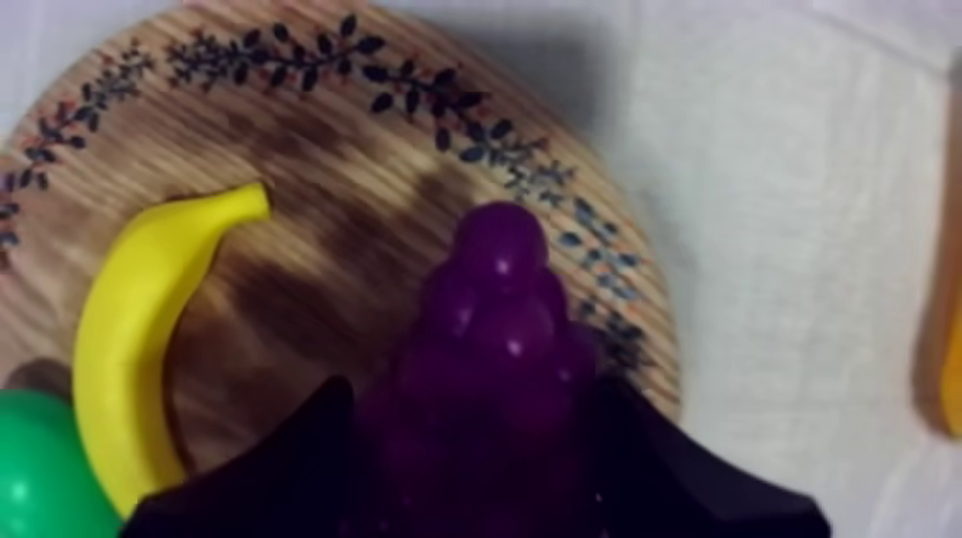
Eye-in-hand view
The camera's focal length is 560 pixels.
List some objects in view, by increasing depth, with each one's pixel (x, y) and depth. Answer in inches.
- yellow banana: [132, 309], 5.6 in
- round wooden board: [370, 132], 6.5 in

